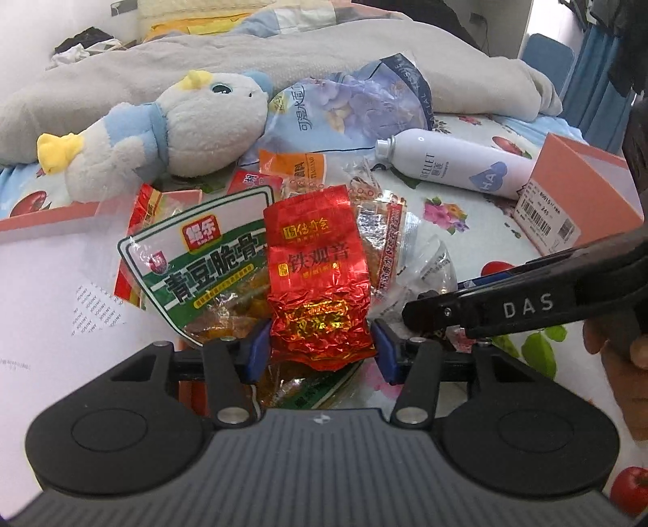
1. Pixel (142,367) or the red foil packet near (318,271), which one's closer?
pixel (142,367)
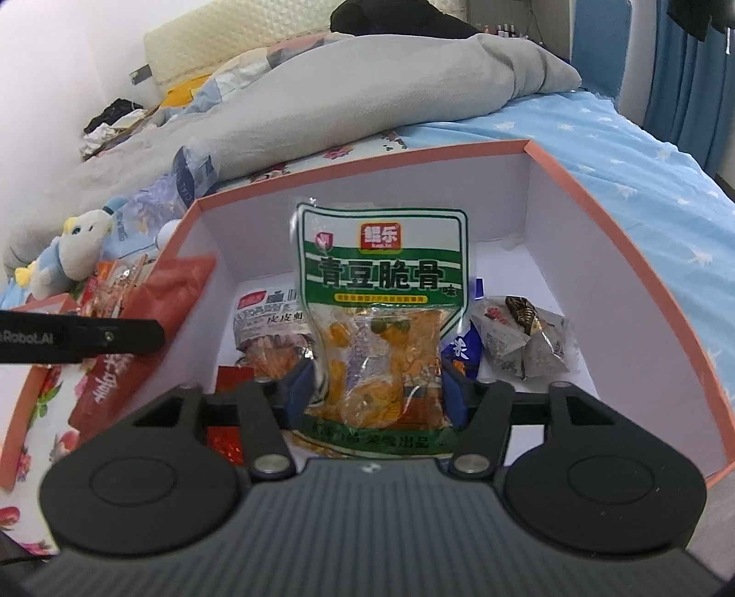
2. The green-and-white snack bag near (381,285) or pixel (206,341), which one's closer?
green-and-white snack bag near (381,285)
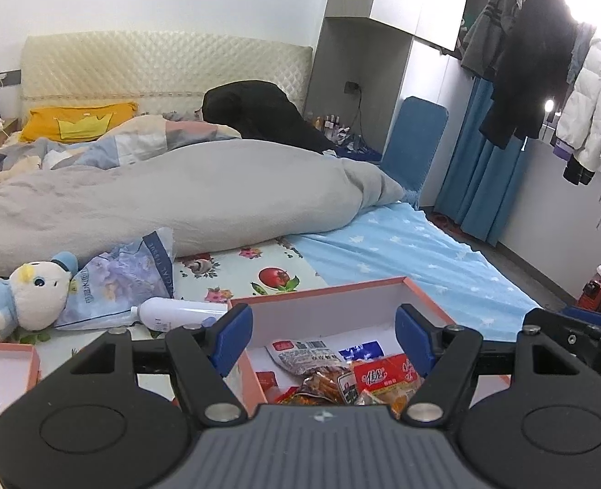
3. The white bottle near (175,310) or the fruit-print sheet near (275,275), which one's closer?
white bottle
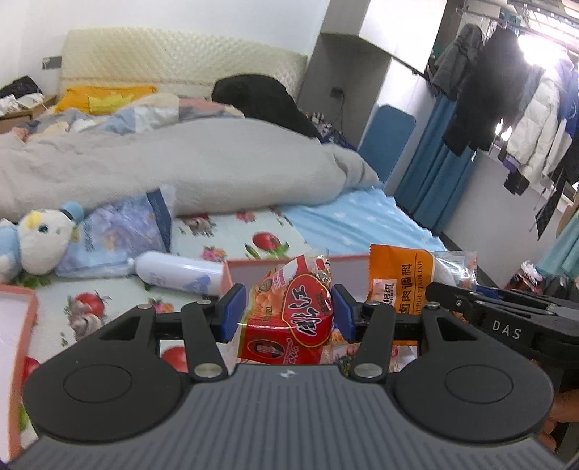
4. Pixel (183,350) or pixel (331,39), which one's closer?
pixel (183,350)
